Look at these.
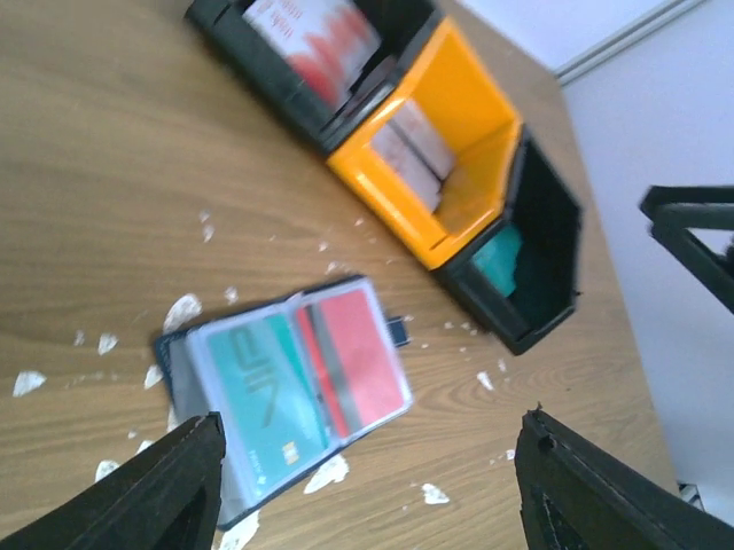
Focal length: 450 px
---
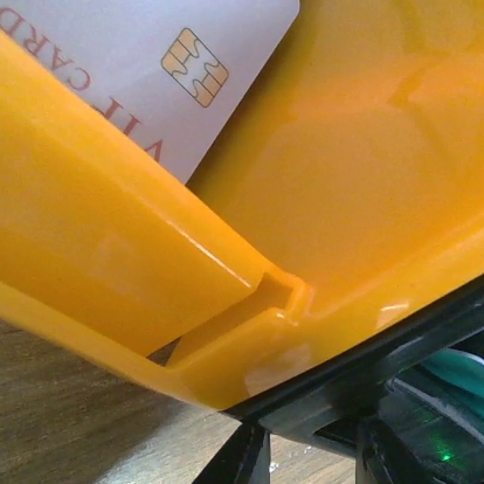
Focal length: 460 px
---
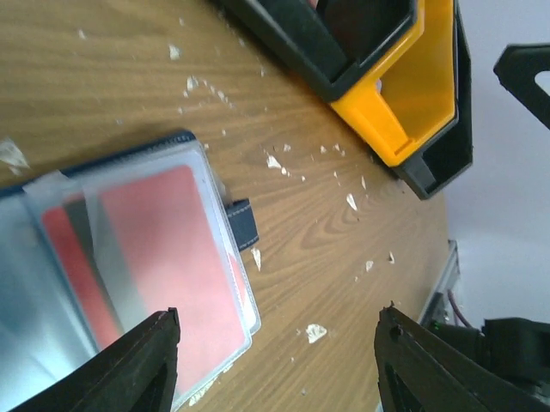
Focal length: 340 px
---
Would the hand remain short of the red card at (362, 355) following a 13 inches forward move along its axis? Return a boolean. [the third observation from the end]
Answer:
False
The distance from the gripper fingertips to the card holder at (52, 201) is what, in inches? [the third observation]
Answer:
3.0 inches
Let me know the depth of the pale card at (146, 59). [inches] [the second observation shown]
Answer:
2.9 inches
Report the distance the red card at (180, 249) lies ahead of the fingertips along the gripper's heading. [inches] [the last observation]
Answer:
1.6 inches
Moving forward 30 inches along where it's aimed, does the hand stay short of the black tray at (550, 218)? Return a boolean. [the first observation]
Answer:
False
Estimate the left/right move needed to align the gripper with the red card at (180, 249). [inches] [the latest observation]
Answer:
1.4 inches left
